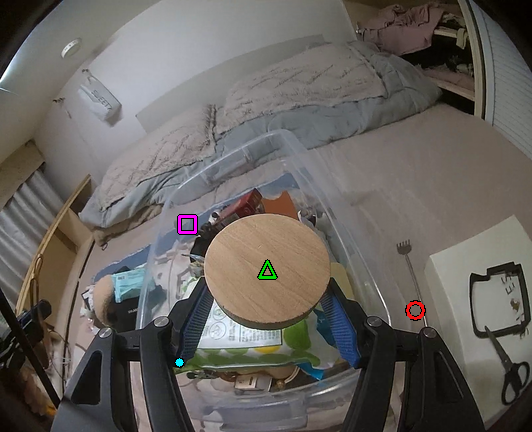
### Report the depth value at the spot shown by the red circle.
Roughly 24.8 centimetres.

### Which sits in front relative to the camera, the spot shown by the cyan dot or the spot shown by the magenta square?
The spot shown by the cyan dot is closer.

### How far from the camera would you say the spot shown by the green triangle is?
Roughly 9.9 centimetres from the viewpoint.

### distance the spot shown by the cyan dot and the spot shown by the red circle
About 33.8 centimetres, straight-line.

